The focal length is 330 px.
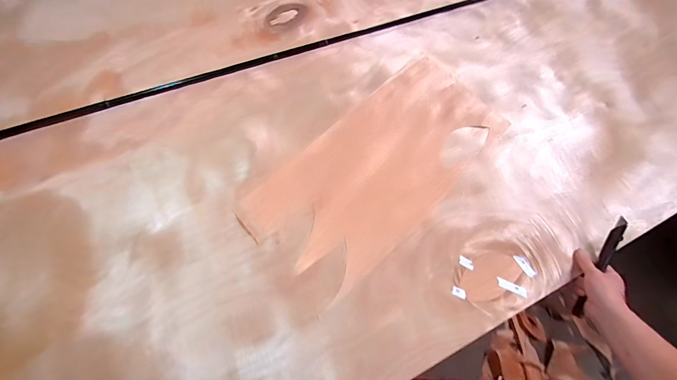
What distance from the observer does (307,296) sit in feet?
1.87

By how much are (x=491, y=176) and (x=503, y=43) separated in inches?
12.91

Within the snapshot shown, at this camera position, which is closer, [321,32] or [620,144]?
[620,144]

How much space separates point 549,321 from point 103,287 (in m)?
1.37

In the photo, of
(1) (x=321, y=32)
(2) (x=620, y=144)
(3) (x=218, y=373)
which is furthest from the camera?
(1) (x=321, y=32)

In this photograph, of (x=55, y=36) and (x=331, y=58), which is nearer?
(x=331, y=58)

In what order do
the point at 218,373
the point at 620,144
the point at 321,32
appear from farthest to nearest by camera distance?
the point at 321,32
the point at 620,144
the point at 218,373

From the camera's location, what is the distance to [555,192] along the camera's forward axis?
0.59 meters

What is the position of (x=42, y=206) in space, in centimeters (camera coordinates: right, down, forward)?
(-57.3, 3.2, 63.7)

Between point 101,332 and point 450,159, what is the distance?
687mm

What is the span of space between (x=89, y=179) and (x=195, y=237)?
0.26 meters

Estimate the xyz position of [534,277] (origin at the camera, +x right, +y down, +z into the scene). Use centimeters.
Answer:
(32.5, 14.5, 54.7)

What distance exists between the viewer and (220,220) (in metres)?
0.62

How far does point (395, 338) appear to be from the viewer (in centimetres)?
53.8

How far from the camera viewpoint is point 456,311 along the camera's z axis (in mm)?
539

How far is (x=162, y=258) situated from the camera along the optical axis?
594mm

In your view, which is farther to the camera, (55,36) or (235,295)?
(55,36)

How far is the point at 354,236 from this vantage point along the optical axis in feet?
1.96

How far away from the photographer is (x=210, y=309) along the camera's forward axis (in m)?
0.57

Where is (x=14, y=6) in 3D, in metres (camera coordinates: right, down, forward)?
(-0.861, -0.488, 0.875)

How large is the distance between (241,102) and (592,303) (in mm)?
726

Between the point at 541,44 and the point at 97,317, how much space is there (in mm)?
1025

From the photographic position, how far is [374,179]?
2.054 ft
